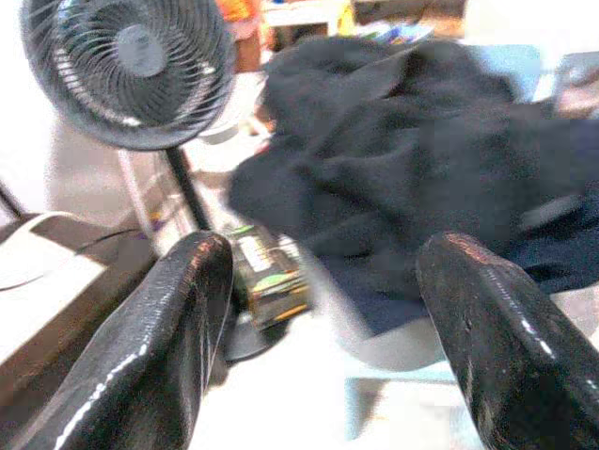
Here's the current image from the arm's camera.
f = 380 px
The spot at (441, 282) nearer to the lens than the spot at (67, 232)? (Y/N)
Y
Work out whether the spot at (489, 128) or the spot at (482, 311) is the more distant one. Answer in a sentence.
Of the pair the spot at (489, 128) and the spot at (482, 311), the one farther out is the spot at (489, 128).
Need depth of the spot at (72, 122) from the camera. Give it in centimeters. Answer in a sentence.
In this image, the depth of the spot at (72, 122) is roughly 49.4 centimetres.
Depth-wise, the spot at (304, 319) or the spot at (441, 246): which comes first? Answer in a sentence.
From the camera's viewpoint, the closer of the spot at (304, 319) and the spot at (441, 246) is the spot at (441, 246).
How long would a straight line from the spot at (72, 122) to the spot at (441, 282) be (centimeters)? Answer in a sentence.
In the real scene, the spot at (72, 122) and the spot at (441, 282) are separated by 54.0 centimetres, point to point.
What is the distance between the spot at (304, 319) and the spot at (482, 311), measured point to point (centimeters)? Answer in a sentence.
The estimated distance from the spot at (482, 311) to the spot at (304, 319) is 95.1 centimetres.
